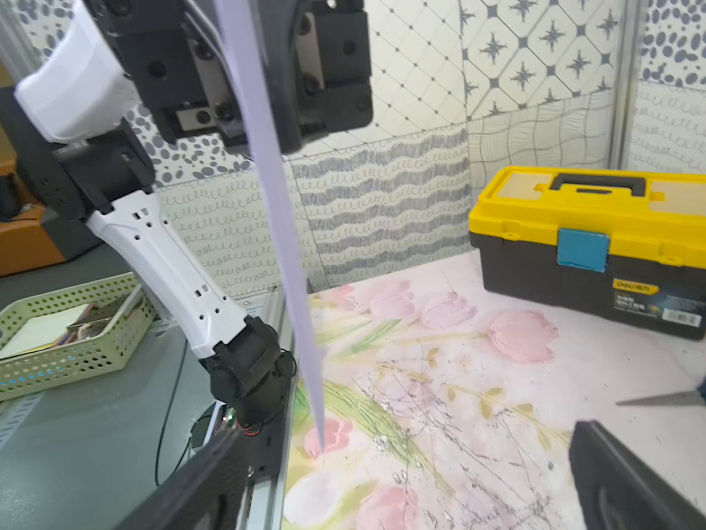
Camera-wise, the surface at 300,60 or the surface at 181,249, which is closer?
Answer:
the surface at 300,60
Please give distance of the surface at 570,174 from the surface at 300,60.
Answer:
22.0 in
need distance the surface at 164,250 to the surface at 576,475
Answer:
18.3 in
